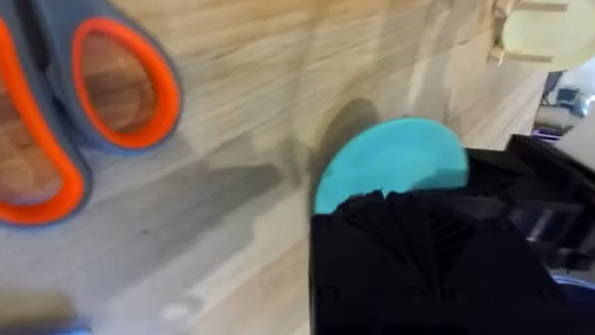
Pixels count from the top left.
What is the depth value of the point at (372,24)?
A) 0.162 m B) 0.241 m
B
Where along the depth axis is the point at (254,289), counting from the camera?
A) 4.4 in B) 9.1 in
B
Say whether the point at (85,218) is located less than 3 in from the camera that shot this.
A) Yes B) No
B
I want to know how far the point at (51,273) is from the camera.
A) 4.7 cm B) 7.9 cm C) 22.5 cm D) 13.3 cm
D
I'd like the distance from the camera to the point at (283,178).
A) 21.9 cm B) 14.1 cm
A
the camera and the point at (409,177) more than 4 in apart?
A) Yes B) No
A
